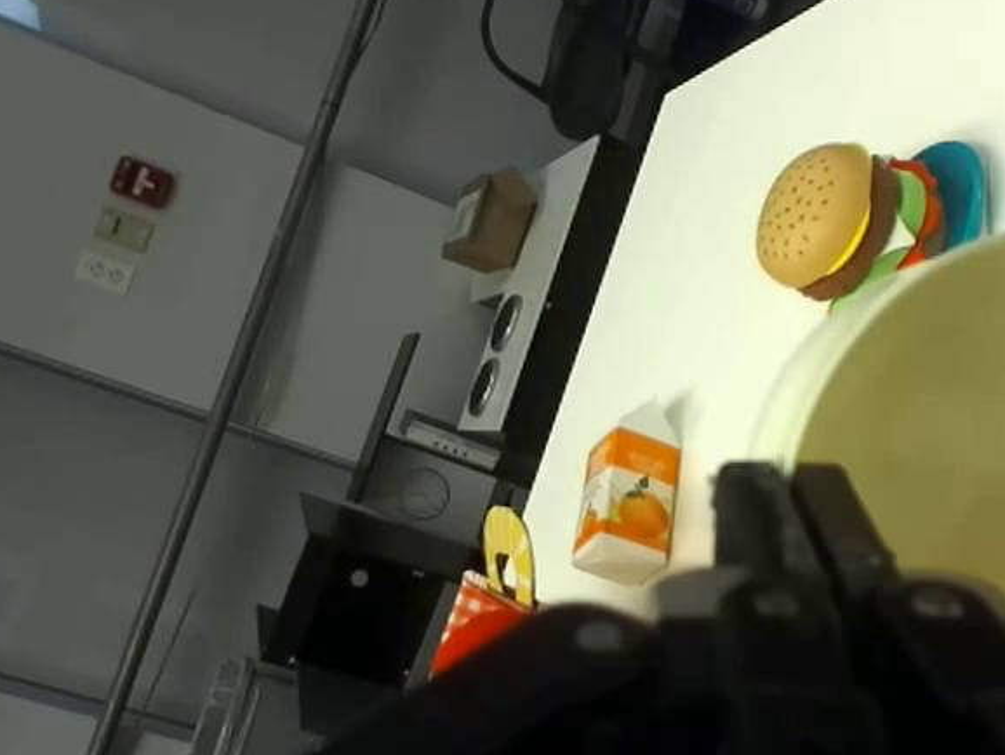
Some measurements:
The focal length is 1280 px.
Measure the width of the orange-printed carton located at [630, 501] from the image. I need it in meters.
It measures about 0.052 meters.
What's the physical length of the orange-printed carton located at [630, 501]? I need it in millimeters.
It measures roughly 98 millimeters.
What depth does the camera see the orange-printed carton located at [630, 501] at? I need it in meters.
Somewhere near 0.690 meters.
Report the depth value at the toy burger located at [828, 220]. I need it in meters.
It's 0.532 meters away.
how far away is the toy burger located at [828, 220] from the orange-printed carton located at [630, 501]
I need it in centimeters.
Looks like 21.9 centimeters.
